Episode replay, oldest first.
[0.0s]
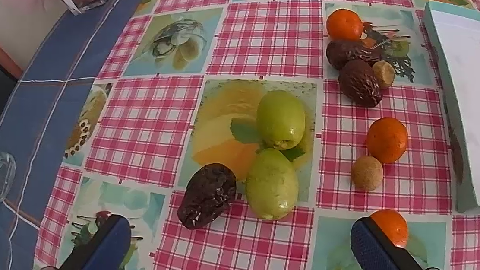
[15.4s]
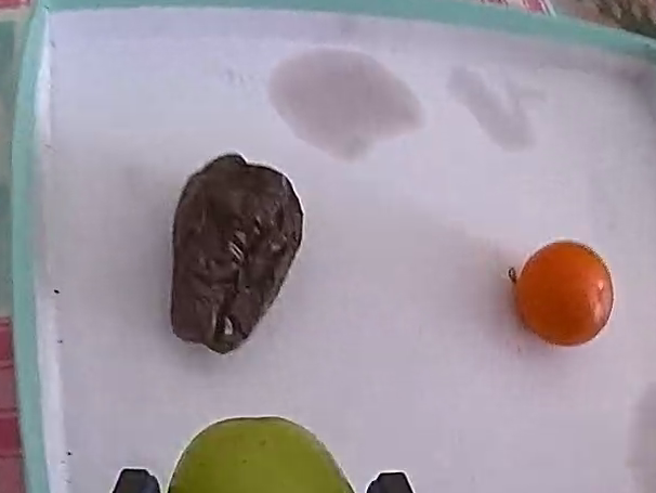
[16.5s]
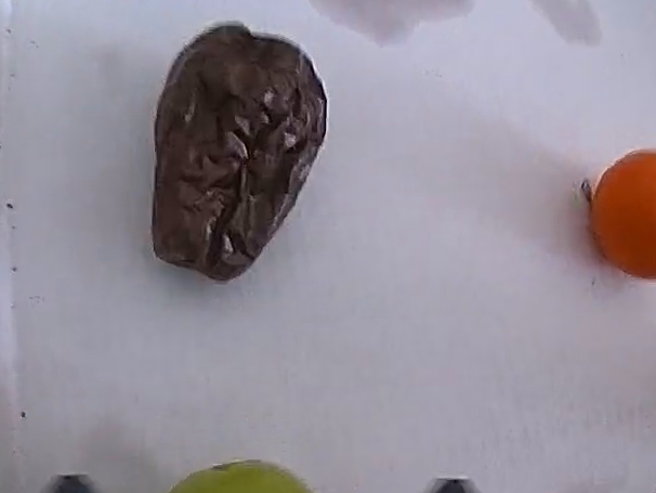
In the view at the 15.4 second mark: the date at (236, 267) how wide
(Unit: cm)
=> 3.5
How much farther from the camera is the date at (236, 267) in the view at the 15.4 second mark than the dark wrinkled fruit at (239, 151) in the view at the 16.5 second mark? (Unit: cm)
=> 5.1
